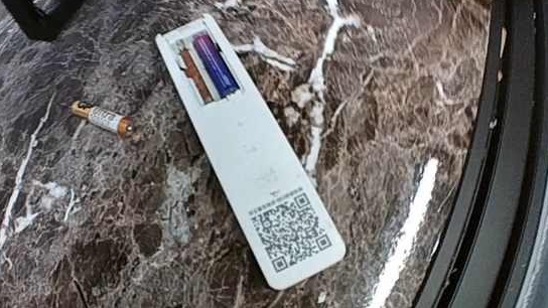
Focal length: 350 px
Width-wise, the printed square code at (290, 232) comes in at 2.4 cm.
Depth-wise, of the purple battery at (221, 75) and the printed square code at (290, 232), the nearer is the printed square code.
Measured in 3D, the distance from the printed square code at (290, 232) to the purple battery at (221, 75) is 8.4 cm.
